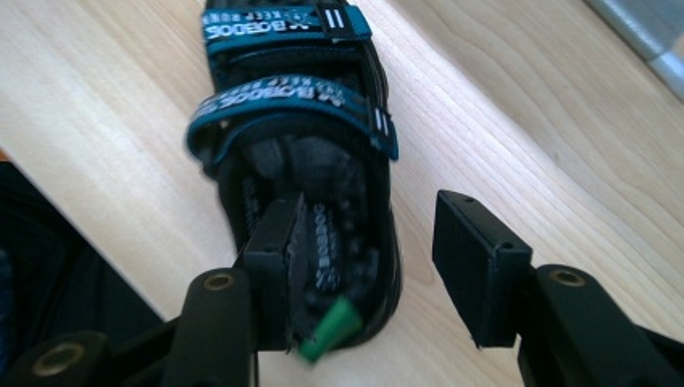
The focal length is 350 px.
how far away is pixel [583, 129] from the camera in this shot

20.5 cm

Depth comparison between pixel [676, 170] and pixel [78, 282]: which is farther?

pixel [78, 282]

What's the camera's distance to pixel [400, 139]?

19.8 cm

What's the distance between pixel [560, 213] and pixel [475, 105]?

8.0 cm

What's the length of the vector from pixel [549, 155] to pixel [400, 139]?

8.8 cm

